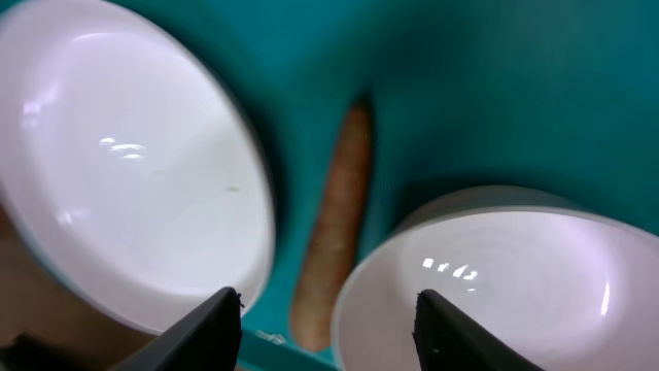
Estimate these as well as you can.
I need the width of the carrot. Use cm. No need to be exact. Digits only.
Answer:
2
What's the end-to-end length of the carrot, in cm? No need to be exact. Digits only.
Answer:
12
The carrot — depth, in cm? No need to be exact. Digits only.
Answer:
14
